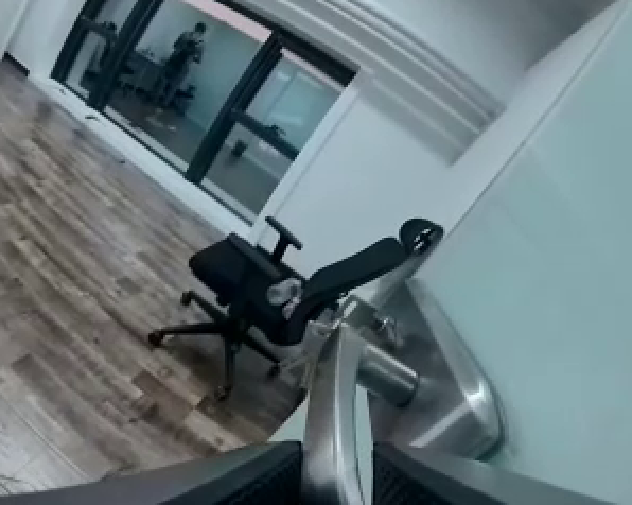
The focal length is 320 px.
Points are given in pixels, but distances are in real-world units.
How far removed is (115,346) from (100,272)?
0.506m

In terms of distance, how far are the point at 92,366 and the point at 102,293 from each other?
0.455 metres

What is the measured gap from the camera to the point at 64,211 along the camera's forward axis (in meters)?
1.737

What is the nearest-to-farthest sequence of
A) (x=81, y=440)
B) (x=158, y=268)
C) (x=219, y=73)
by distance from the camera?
(x=81, y=440), (x=158, y=268), (x=219, y=73)

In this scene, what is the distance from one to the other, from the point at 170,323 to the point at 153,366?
0.311m

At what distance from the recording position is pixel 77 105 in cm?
309.0

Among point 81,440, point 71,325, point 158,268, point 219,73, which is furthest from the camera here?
point 219,73

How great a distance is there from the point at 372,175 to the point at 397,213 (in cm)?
36.3

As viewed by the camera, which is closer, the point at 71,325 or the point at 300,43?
the point at 71,325

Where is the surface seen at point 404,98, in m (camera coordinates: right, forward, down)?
(0.659, 2.351, -1.210)

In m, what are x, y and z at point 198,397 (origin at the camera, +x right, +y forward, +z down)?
(-0.522, 1.265, 0.615)

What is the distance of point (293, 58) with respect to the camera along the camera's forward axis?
2.690 meters

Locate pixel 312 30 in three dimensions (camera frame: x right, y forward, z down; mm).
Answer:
(-53, 2348, -1769)

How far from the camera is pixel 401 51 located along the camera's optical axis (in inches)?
83.93

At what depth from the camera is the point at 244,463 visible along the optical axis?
79 millimetres

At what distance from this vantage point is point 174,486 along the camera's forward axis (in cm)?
6.3

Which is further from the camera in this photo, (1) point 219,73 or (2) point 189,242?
(1) point 219,73

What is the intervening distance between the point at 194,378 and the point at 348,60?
249.5 centimetres

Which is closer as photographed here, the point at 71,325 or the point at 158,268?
the point at 71,325

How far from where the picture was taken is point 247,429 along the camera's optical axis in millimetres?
1258

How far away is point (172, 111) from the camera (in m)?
3.086

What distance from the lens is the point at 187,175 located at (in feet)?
10.024

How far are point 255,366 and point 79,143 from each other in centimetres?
262.1
